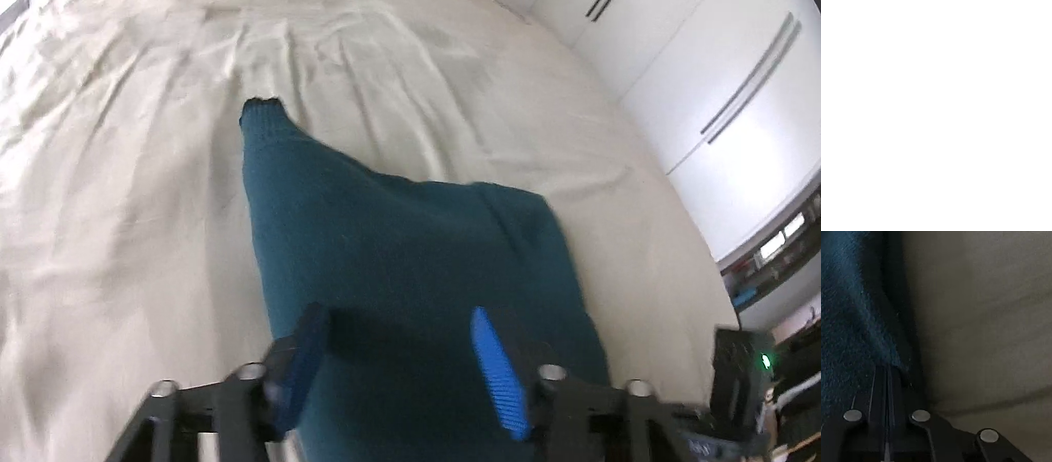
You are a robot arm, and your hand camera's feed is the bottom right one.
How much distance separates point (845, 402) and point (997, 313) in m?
0.103

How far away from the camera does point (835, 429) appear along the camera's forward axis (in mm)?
67

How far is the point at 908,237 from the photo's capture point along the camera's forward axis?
0.162 metres

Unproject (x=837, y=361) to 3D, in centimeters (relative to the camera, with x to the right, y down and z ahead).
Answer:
(-6.3, 1.1, 13.3)

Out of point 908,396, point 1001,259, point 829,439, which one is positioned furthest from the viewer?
point 1001,259

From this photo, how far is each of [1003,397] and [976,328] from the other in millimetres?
40

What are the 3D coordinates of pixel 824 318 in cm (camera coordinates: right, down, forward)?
(-7.8, -1.8, 13.9)

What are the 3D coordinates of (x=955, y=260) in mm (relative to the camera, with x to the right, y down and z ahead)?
(14, -55, 137)

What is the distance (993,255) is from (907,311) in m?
0.065

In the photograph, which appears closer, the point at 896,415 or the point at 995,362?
the point at 896,415

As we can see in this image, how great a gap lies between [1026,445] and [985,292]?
8.5 cm

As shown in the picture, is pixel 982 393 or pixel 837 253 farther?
pixel 837 253

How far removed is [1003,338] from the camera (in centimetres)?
11.2

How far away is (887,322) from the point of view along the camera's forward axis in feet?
0.405

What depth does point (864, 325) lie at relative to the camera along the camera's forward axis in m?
0.130

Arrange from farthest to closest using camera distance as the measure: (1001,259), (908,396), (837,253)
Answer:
(837,253), (1001,259), (908,396)

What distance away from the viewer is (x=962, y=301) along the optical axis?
0.128 meters

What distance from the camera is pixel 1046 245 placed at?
11.0 cm

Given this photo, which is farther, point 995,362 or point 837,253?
point 837,253

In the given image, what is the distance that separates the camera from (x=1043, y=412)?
95 millimetres

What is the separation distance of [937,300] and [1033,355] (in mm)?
68

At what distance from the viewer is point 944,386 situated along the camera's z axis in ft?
0.395

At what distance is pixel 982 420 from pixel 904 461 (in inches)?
1.98
